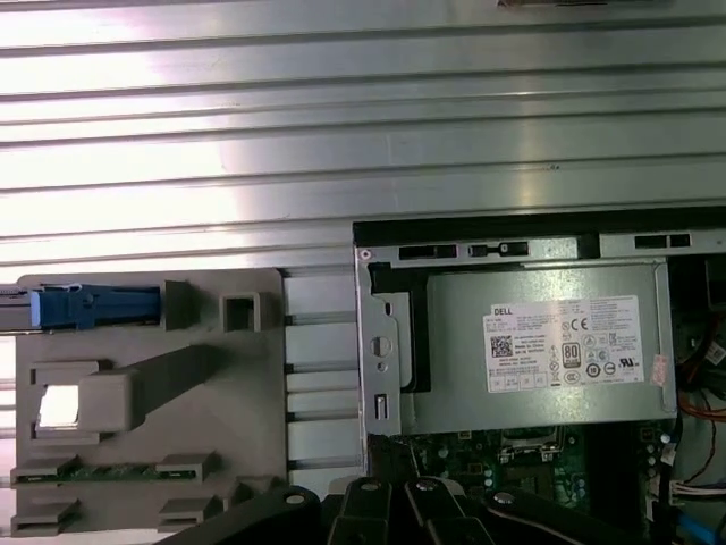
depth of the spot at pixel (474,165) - 38.0 cm
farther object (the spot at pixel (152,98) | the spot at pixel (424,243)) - the spot at pixel (152,98)
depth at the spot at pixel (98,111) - 37.6 cm
